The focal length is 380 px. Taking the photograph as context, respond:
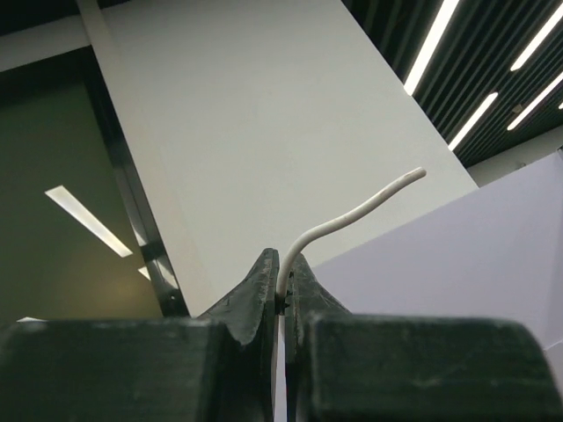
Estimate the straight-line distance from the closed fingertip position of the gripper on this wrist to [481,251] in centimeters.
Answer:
80.0

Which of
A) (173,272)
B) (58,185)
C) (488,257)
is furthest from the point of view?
(58,185)

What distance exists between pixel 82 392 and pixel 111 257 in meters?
1.168

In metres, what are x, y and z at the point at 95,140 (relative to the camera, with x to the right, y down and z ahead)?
(-0.595, -0.227, 1.221)

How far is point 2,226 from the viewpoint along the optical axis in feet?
3.728

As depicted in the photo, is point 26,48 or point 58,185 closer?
point 58,185

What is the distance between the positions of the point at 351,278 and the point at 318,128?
54.9 centimetres

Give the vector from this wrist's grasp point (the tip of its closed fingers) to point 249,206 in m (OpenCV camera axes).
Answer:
(-0.090, -0.032, 0.940)

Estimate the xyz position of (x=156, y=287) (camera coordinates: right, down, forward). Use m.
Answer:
(-0.345, 0.210, 1.051)

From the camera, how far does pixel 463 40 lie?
2.391m

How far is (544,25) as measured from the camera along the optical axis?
255.8 cm

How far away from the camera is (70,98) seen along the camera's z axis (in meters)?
1.277

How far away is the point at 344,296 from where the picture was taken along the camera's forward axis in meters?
0.787

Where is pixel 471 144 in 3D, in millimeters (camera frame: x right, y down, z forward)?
(1997, -695, 3941)

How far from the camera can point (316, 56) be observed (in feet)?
4.196

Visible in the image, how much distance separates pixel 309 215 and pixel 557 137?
4779 mm

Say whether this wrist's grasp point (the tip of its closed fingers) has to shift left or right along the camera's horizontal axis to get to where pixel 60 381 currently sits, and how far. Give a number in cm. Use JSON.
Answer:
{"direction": "left", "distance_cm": 1.8}

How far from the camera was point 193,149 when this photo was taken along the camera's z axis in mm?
1160

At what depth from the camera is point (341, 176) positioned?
1114 millimetres

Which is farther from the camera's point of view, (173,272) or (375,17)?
(375,17)

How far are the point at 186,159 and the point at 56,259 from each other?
47.3 cm

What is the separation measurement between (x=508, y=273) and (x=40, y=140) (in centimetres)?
138.2

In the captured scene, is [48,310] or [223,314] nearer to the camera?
[223,314]

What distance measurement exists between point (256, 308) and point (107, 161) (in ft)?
4.069

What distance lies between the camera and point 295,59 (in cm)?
127.4

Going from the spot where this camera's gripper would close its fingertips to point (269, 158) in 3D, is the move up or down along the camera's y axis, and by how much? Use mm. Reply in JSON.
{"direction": "up", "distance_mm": 175}

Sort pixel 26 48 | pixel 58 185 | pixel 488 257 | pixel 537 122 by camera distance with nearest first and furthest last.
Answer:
pixel 488 257 < pixel 58 185 < pixel 26 48 < pixel 537 122
